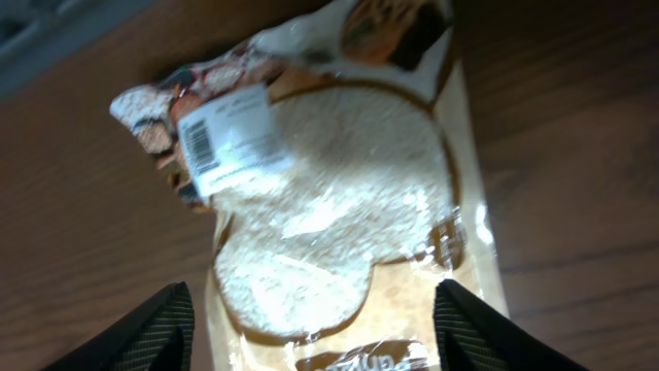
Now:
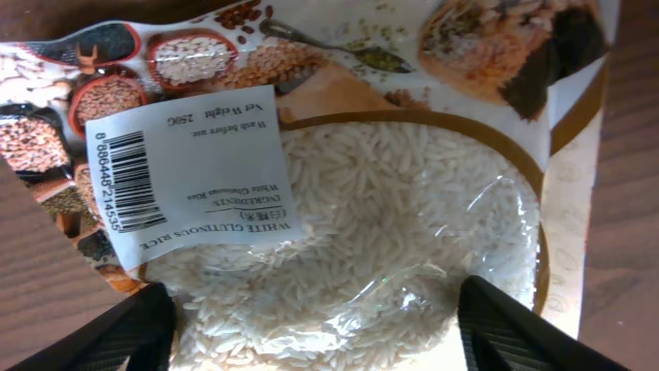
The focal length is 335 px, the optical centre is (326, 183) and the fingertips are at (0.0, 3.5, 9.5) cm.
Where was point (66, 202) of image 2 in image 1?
[173, 167]
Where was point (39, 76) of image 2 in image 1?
[154, 103]
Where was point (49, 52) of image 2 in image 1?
[158, 90]
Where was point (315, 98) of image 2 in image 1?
[285, 84]
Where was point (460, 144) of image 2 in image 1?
[368, 93]
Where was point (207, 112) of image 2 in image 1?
[232, 103]
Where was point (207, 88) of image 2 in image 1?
[231, 91]
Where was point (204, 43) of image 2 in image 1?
[227, 70]
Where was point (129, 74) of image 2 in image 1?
[193, 93]
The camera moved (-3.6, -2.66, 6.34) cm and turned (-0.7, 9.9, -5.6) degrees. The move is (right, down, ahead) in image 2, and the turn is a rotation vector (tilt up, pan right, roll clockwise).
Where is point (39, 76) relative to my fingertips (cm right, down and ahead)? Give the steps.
Match in image 1: (154, 103)
Lens distortion: small
With the camera's turn undone = (154, 103) rotated by (0.7, -9.9, 5.6) degrees = (83, 68)
Parallax in x = 83 − 39 = 44 px
Pixels from centre = 83 − 326 = -243 px
Depth = (focal length × move right − pixels from centre × move ahead) ÷ parallax = (335 × (-3.6) − (-243) × 6.34) ÷ 44 = (-1206 − (-1540.62)) ÷ 44 = 334.62 ÷ 44 = 7.6 cm
Right of the camera = (x − centre x) × depth ÷ focal length = (39 − 326) × 7.6 ÷ 335 = -6.5 cm
Down from the camera = (y − centre y) × depth ÷ focal length = (76 − 183) × 7.6 ÷ 335 = -2.4 cm
Offset = (right, down, depth) − fingertips = (-6.5, -2.4, 7.6) − (0.0, 3.5, 9.5) = (-6.5, -5.9, -1.9) cm
Between the fingers? no
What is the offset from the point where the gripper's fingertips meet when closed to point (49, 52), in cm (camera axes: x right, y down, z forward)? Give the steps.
Match in image 1: (158, 90)
Lens distortion: small
With the camera's turn undone = (158, 90) rotated by (0.7, -9.9, 5.6) degrees = (89, 54)
Parallax in x = 89 − 49 = 40 px
Pixels from centre = 89 − 326 = -237 px
Depth = (focal length × move right − pixels from centre × move ahead) ÷ parallax = (335 × (-3.6) − (-237) × 6.34) ÷ 40 = (-1206 − (-1502.58)) ÷ 40 = 296.58 ÷ 40 = 7.4 cm
Right of the camera = (x − centre x) × depth ÷ focal length = (49 − 326) × 7.4 ÷ 335 = -6.1 cm
Down from the camera = (y − centre y) × depth ÷ focal length = (52 − 183) × 7.4 ÷ 335 = -2.9 cm
Offset = (right, down, depth) − fingertips = (-6.1, -2.9, 7.4) − (0.0, 3.5, 9.5) = (-6.1, -6.4, -2.1) cm
Between the fingers? no
